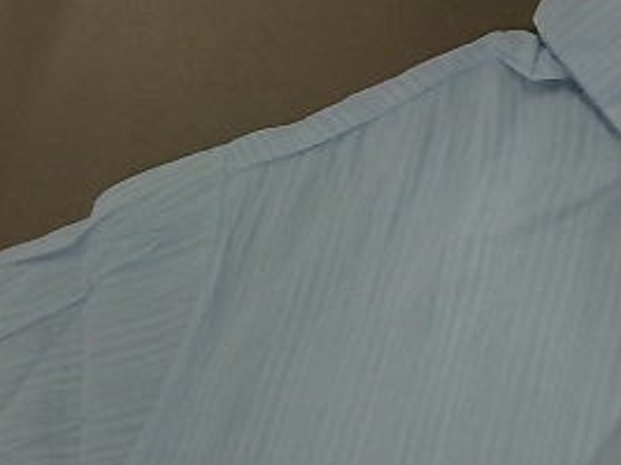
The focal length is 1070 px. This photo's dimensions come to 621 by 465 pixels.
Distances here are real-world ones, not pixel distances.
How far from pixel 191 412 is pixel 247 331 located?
0.041 meters

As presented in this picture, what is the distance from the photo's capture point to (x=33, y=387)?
20.21 inches

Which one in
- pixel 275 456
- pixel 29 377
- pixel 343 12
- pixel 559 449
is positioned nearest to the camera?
pixel 559 449

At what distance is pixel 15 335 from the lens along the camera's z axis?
0.527 meters

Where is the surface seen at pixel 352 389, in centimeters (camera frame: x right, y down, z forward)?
(1.7, 6.1, 43.0)

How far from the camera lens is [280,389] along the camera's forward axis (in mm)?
447

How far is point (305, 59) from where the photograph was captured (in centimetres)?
47.9

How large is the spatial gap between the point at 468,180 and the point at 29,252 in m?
0.227

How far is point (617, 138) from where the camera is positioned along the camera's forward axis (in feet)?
1.299

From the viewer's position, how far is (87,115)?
1.767ft

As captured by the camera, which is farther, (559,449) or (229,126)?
(229,126)

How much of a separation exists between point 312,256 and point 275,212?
0.030 meters

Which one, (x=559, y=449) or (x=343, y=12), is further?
(x=343, y=12)

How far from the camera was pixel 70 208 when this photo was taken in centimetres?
53.0

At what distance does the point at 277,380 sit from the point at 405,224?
0.269ft

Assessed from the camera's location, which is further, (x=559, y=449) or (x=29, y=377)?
(x=29, y=377)

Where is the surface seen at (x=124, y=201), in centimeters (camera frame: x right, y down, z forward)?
(-8.5, -1.5, 51.1)

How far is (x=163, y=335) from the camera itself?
484 mm

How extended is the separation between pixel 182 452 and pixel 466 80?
19.3 cm

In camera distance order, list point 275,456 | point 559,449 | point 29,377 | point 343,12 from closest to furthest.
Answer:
point 559,449
point 275,456
point 343,12
point 29,377

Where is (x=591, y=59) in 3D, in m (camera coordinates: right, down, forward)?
(0.108, -0.066, 0.401)

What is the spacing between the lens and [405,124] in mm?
444

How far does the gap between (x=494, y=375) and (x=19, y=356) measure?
0.773 ft
